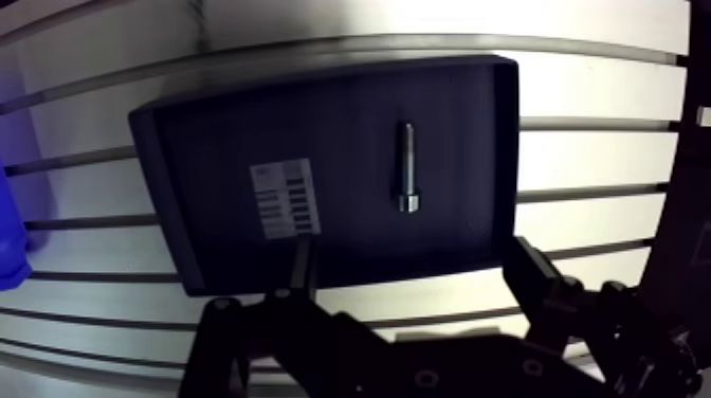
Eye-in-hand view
### Before I do anything, I need to know how wide the white printed label is.
Just about 3.6 cm.

### What's the 3D distance the shallow dark tray at pixel [316, 89] to the small steel bolt at pixel [405, 167]?
approx 6.6 cm

